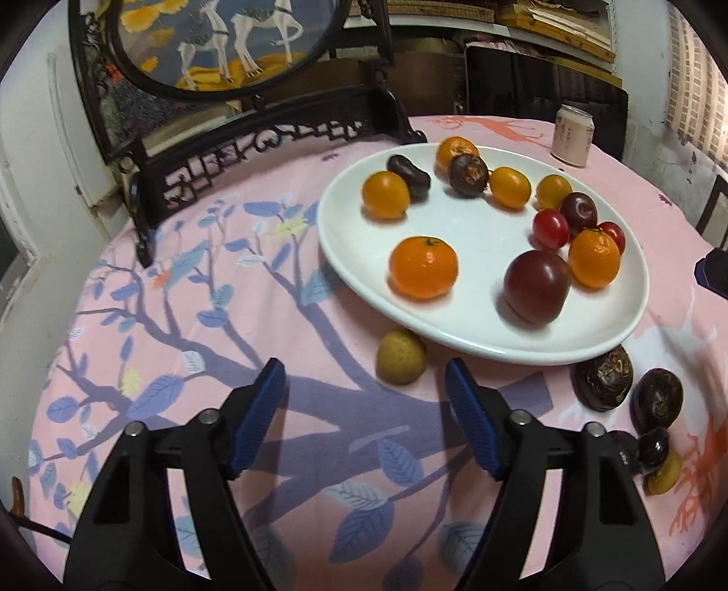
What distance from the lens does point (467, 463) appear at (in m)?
0.102

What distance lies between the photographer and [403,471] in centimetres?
10.3

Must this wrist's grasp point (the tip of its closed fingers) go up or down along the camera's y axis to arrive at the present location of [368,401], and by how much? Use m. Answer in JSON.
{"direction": "down", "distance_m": 0.020}

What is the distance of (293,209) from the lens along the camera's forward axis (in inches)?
9.98

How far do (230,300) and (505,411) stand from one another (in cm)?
18.2

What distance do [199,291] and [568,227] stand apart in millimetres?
287

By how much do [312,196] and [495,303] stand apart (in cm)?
20.1

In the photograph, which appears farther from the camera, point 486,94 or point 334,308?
point 486,94

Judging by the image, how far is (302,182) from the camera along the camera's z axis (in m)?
0.300

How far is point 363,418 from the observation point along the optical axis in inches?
4.84

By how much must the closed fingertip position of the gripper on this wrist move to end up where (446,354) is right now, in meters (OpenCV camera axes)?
(0.044, 0.001, 0.011)

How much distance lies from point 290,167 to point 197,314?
243 millimetres

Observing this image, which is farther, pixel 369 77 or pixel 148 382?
pixel 369 77

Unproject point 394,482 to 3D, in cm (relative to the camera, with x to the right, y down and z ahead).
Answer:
(1.3, 8.5, 10.0)

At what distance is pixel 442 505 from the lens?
0.090m

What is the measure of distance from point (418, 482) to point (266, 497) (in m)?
0.070

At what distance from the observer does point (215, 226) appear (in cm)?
25.7

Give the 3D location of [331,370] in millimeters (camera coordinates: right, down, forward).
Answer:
(-17, 43, 142)

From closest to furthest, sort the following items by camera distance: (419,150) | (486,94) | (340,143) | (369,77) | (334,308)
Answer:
1. (334,308)
2. (419,150)
3. (369,77)
4. (340,143)
5. (486,94)

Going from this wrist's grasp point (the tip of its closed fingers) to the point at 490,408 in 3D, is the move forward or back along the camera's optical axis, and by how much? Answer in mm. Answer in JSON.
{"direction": "back", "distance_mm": 51}

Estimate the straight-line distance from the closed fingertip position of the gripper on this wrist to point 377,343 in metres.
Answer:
0.022

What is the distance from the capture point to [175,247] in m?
0.250

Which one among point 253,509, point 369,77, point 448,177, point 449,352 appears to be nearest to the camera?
point 253,509

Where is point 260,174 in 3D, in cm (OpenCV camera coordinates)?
(-13.8, -15.3, 33.5)

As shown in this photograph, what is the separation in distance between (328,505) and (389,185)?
201 mm

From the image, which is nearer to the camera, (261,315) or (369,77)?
(261,315)

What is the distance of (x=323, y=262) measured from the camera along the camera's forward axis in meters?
0.197
